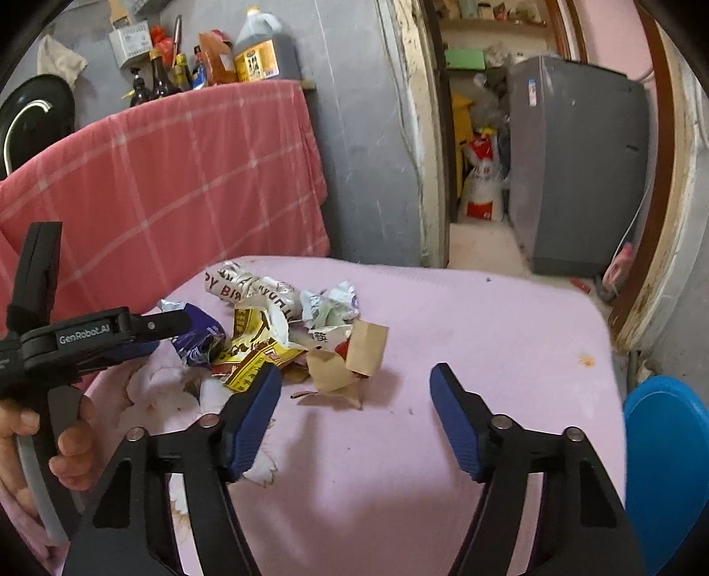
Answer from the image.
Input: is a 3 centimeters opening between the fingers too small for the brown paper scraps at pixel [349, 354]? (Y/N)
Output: N
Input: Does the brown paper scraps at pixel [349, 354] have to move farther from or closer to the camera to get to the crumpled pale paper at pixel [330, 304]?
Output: farther
